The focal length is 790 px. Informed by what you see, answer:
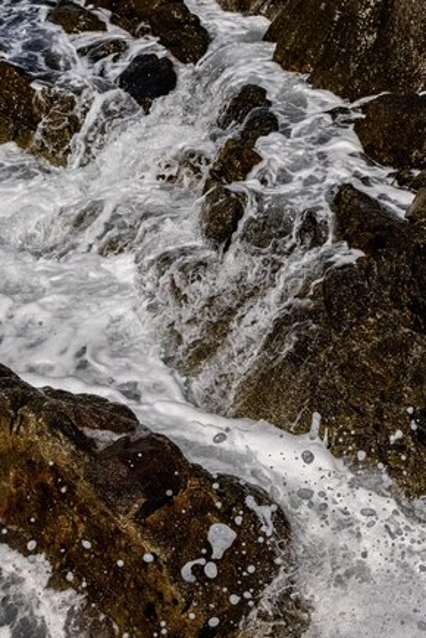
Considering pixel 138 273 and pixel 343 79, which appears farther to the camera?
pixel 343 79

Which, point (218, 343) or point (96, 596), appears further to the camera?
point (218, 343)

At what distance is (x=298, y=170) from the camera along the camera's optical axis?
22.4 feet

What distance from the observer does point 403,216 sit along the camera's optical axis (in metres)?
5.74

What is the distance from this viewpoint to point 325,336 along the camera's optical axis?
198 inches

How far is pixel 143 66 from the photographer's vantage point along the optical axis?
29.6 ft

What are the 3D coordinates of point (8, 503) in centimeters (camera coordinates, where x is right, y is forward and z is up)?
(-105, 399, -94)

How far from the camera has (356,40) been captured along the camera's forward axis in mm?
8086

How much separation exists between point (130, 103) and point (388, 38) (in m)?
2.71

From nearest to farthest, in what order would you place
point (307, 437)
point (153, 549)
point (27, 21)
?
1. point (153, 549)
2. point (307, 437)
3. point (27, 21)

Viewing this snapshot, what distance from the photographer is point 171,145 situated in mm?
7799

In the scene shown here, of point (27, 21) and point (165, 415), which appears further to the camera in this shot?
point (27, 21)

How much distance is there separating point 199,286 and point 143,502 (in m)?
2.60

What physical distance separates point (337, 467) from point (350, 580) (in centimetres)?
81

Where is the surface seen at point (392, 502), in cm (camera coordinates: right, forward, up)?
(102, 446, -104)

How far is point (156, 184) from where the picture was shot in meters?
7.51

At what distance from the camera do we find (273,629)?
3.60m

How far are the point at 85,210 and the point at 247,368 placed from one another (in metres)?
2.86

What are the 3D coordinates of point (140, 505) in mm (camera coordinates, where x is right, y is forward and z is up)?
(-335, 3613, -859)

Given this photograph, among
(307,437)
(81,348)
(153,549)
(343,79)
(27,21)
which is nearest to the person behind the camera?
(153,549)

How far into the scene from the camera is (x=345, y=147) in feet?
23.4

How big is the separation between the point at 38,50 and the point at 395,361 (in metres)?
6.18

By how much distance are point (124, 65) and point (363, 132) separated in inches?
130
